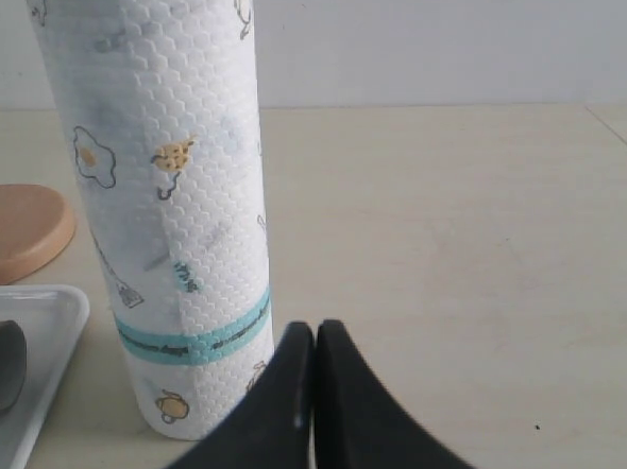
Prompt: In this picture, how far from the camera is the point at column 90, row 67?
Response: About 179 millimeters from the camera.

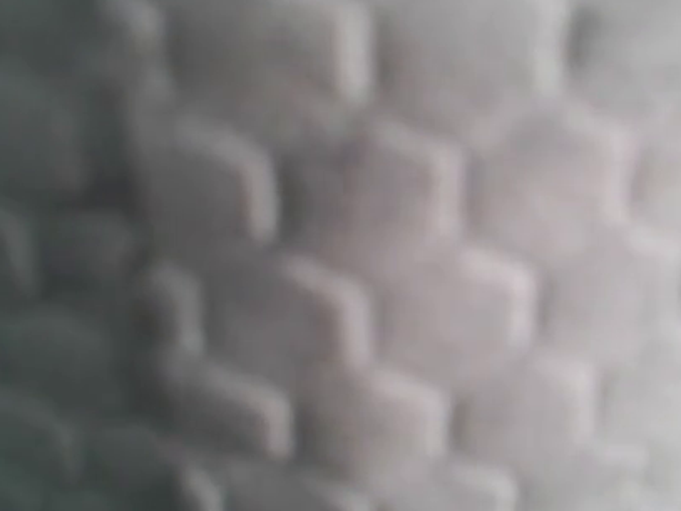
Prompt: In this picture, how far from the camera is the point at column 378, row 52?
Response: About 40 millimeters from the camera.

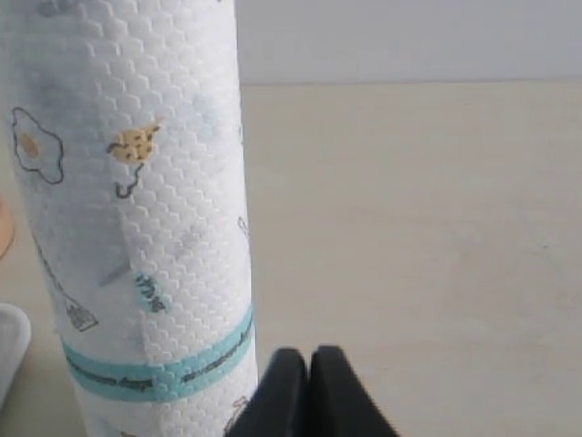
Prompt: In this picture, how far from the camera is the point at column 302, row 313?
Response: About 384 millimeters from the camera.

